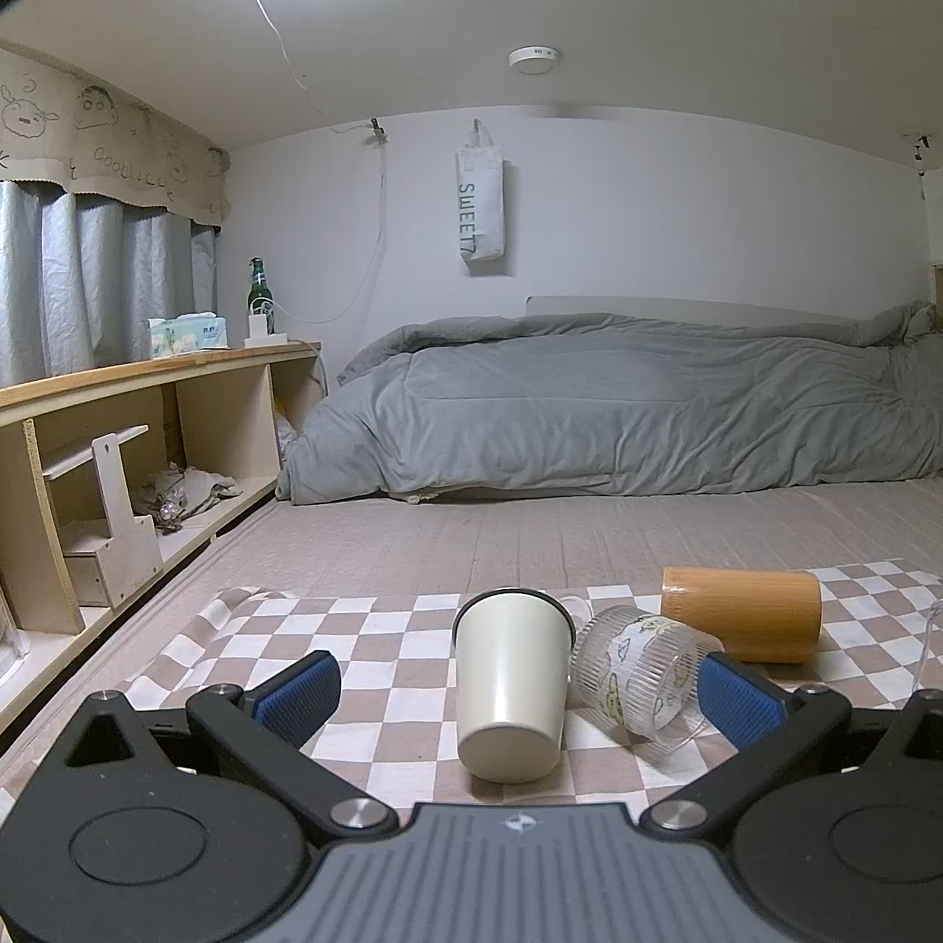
If the bamboo cup at (742,614) were pushed sideways until it fit snugly against the cream cup at (510,690), which way would it travel in the photo, right or left?
left
If you average the pixel positions of the bamboo cup at (742,614) and the cream cup at (510,690), is the result to the left or right of the bamboo cup at (742,614)?
left
